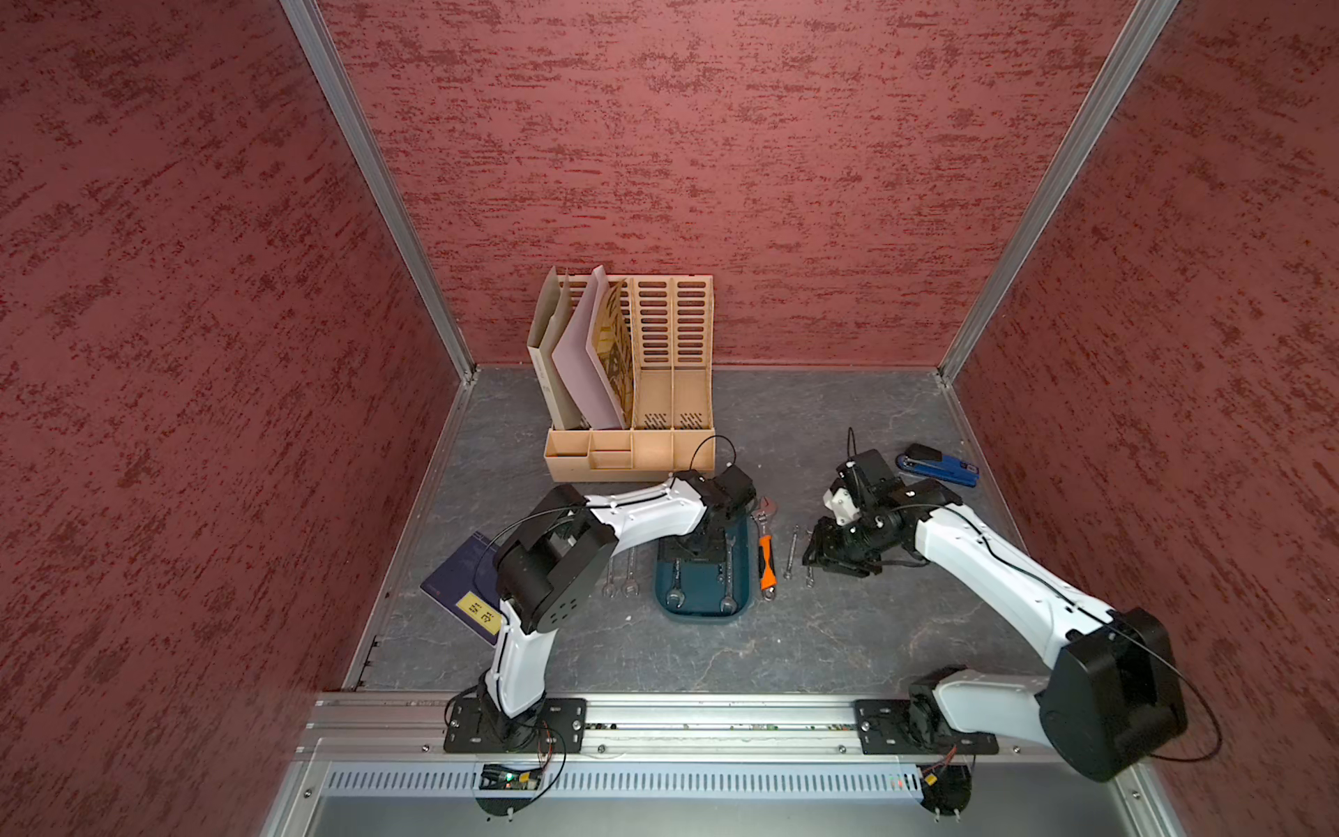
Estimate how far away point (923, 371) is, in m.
1.235
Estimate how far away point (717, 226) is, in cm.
97.3
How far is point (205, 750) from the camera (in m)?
0.595
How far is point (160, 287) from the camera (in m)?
0.538
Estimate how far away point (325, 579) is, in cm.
78.7
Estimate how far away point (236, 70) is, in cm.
62.9
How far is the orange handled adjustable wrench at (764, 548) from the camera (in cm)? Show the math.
Edge pixels: (763, 497), (766, 600)
True span: about 19.3 cm
Span in pixels = sqrt((766 - 763)^2 + (600 - 497)^2) = 103 px
Focal length: about 500 px
Distance = focal length * true span / span in pixels = 500 * 19.3 / 103 = 93.7 cm
